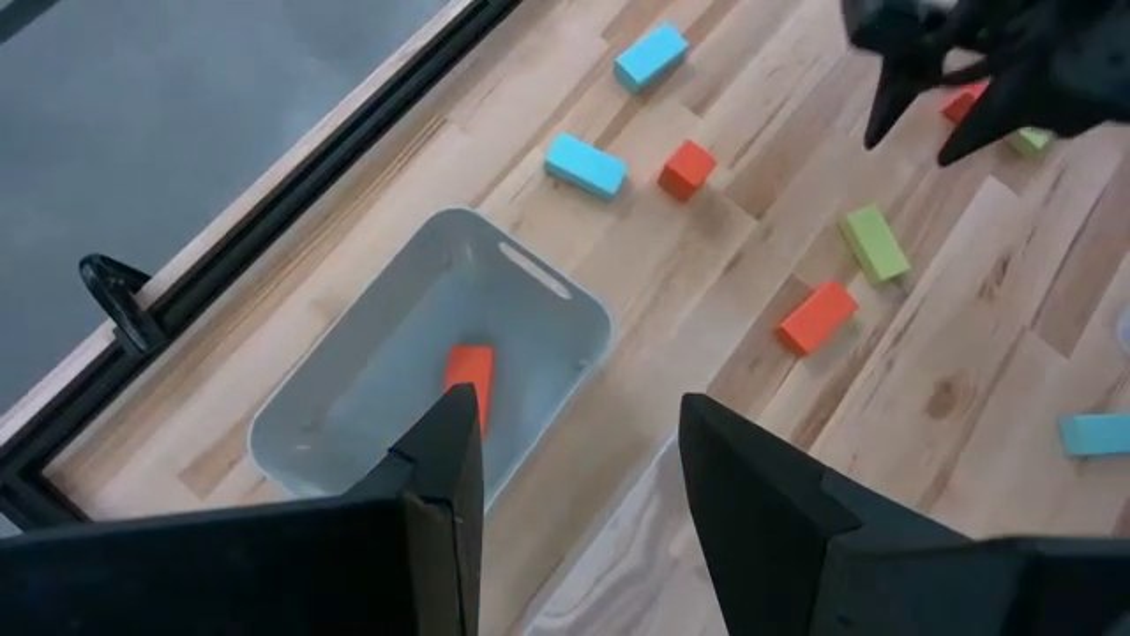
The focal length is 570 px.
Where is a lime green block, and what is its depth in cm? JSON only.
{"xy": [885, 264], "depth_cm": 44.9}
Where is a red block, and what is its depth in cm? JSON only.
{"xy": [689, 168], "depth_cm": 43.7}
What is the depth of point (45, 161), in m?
1.299
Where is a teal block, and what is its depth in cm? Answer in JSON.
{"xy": [661, 46], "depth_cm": 47.2}
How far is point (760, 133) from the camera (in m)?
0.482
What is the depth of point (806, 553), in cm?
6.1
